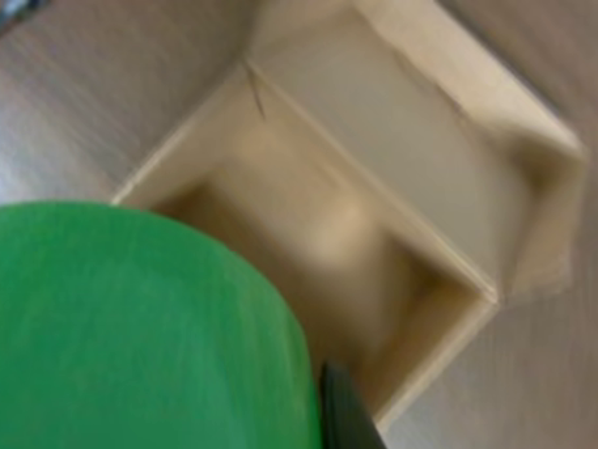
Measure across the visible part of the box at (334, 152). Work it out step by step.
Physical size ~ 19.6 cm
Edge pixels: (237, 70), (504, 296)
Size in pixels = sqrt((504 - 237)**2 + (296 - 70)**2) = 350 px
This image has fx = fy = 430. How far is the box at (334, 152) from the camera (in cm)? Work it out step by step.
Depth = focal length * physical size / size in pixels = 430 * 19.6 / 350 = 24.1 cm
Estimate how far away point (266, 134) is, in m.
0.334
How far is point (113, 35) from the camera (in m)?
0.336
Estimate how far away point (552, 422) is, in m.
0.330
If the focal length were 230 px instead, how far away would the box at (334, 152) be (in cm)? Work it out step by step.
Depth = focal length * physical size / size in pixels = 230 * 19.6 / 350 = 12.9 cm
